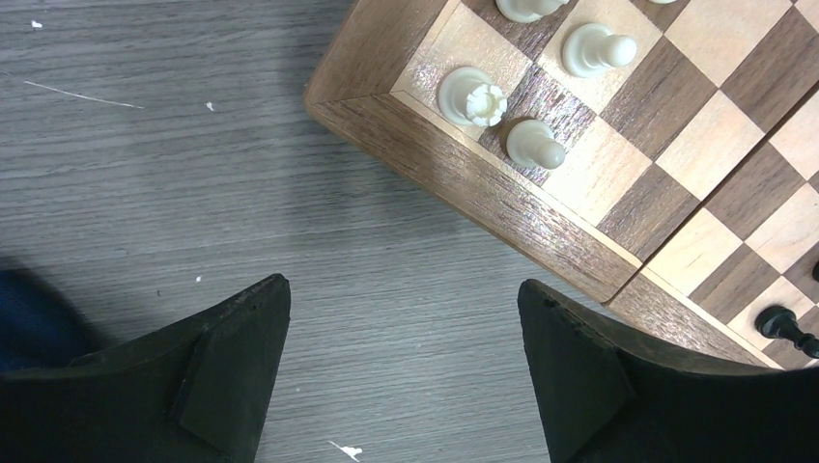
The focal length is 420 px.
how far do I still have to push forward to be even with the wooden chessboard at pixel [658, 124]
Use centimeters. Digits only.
3.9

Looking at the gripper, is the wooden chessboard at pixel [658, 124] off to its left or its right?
right

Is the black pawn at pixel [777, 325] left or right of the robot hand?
right

